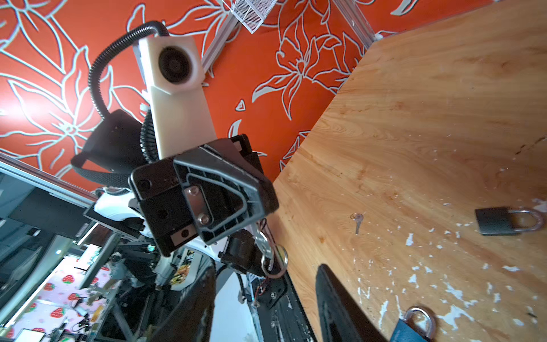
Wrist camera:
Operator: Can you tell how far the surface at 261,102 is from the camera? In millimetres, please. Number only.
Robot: 713
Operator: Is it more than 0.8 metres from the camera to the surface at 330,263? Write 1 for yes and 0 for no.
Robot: 0
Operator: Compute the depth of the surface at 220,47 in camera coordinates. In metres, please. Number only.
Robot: 0.606
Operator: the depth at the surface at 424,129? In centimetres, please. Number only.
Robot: 38.1
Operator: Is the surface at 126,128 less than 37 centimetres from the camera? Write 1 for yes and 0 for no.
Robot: 1
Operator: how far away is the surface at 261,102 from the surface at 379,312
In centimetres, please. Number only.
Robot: 63.2
